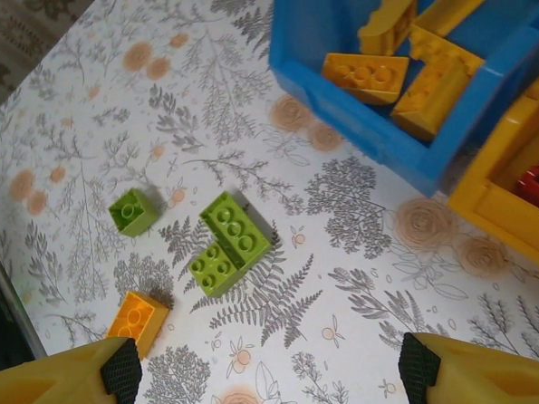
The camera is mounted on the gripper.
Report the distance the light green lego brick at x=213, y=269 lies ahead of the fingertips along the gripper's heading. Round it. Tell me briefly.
Around 16 cm to go.

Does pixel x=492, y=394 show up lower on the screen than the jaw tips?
Yes.

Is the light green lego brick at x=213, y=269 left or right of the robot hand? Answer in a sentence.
The answer is left.

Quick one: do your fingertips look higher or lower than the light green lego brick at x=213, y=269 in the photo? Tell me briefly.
The fingertips are lower in the photo.

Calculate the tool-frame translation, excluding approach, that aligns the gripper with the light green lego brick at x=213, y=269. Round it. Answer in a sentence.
It's 4 cm left and 8 cm down in the gripper's frame.

